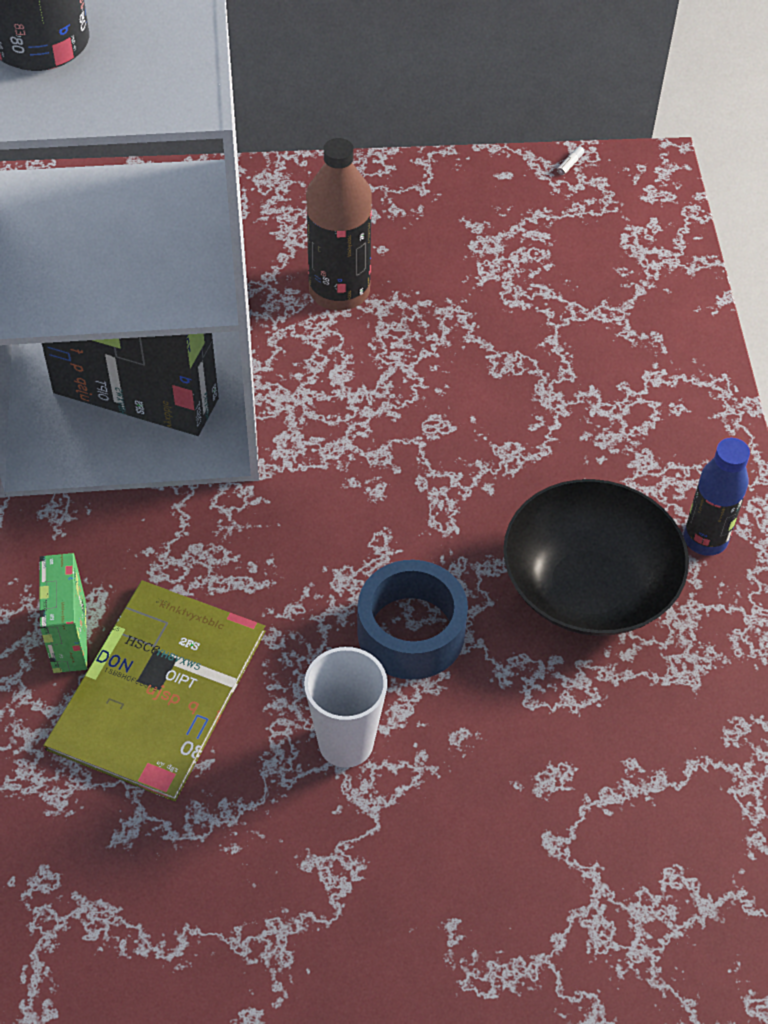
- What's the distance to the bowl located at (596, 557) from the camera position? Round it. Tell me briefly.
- 1.6 m, roughly.
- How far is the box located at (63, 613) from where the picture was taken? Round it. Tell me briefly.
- Its depth is about 1.4 m.
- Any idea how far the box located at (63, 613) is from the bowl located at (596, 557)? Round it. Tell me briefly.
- That's roughly 0.5 m.
